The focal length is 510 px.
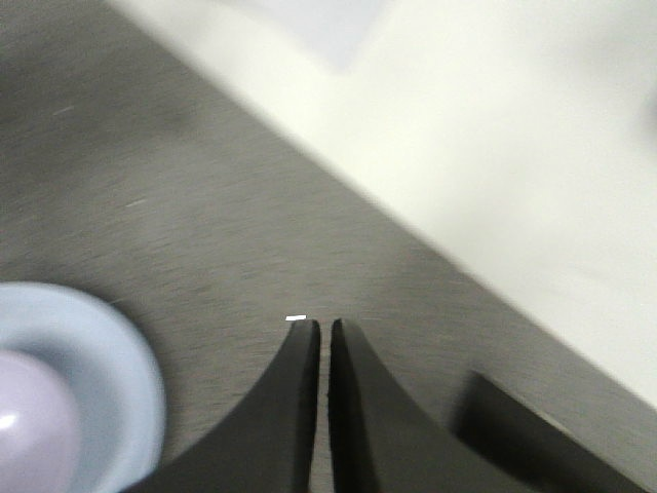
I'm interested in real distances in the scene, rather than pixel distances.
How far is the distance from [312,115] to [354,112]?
5.3 cm

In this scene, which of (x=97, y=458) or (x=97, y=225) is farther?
(x=97, y=225)

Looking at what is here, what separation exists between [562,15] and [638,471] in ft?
1.581

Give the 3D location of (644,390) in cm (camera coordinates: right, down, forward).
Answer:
(36.2, 16.8, 58.6)

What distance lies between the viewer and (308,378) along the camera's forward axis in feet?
0.293

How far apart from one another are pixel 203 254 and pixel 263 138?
0.557ft

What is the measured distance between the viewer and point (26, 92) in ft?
1.710

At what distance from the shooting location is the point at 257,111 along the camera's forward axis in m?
0.577

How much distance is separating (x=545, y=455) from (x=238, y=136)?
0.471m

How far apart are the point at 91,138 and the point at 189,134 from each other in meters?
0.098

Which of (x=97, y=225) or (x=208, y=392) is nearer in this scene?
(x=208, y=392)

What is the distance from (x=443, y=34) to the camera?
415mm

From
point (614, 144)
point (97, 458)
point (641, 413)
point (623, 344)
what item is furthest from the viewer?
point (641, 413)

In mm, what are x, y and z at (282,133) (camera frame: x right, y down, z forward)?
(-52, -127, 581)

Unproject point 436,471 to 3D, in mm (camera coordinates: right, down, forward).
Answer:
(13, 28, 63)

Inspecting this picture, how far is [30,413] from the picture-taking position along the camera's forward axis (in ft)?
1.252

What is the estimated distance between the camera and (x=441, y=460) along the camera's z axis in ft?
0.215

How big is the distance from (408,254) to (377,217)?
56mm

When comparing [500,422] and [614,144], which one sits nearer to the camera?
[614,144]

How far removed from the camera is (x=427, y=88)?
0.456m

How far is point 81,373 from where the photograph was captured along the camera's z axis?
15.92 inches

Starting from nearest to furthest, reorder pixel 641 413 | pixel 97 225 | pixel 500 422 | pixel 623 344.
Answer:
pixel 97 225 → pixel 500 422 → pixel 623 344 → pixel 641 413

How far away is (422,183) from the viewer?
0.534m
